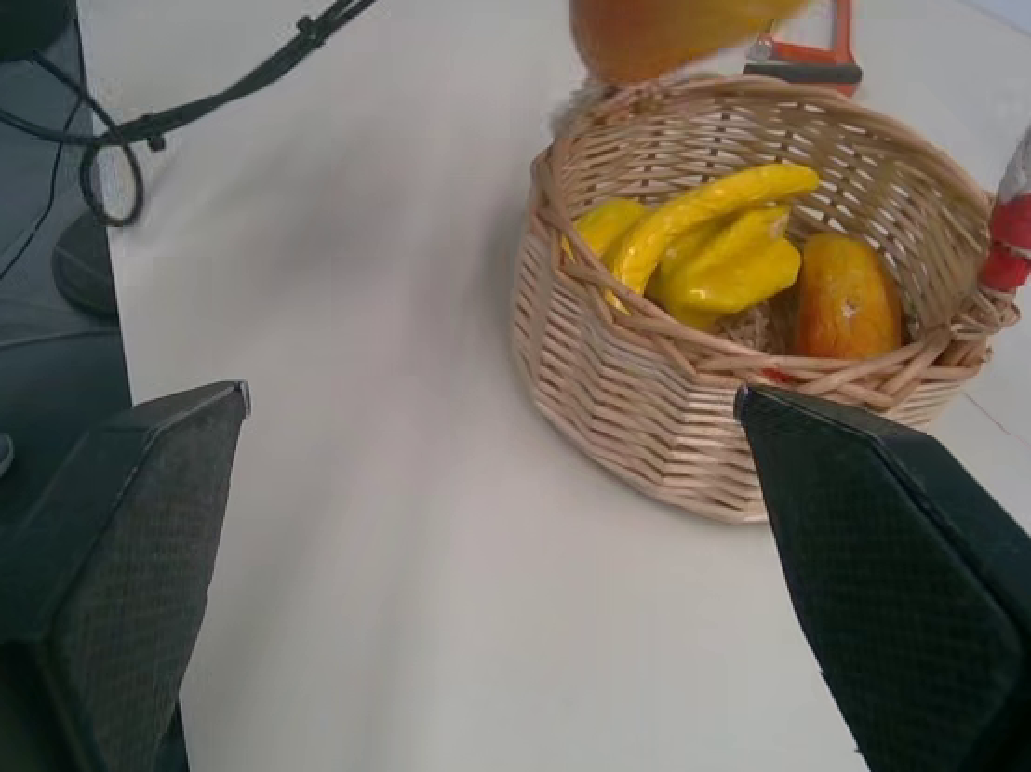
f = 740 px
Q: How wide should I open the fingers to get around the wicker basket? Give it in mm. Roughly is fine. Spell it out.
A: two hundred fourteen millimetres
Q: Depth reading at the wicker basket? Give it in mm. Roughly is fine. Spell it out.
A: two hundred seventy-five millimetres
